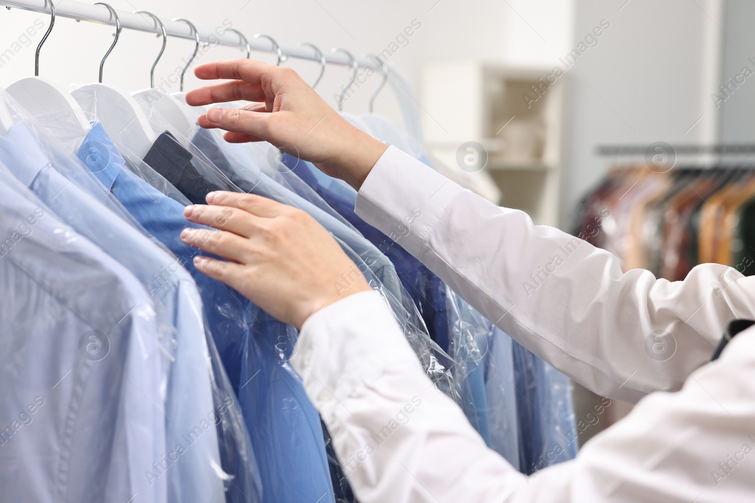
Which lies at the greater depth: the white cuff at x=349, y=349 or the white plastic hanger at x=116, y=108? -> the white plastic hanger
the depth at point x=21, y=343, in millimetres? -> around 957 millimetres
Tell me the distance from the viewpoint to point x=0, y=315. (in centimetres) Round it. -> around 96 centimetres
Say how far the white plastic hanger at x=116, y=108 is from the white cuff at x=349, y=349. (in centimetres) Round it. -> around 45 centimetres
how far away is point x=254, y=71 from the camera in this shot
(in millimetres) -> around 1206 millimetres
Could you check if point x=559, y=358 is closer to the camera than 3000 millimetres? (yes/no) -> yes
